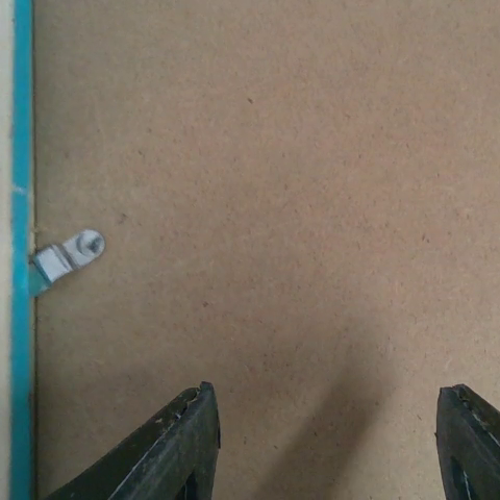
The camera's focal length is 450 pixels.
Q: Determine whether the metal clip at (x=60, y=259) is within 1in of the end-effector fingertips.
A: no
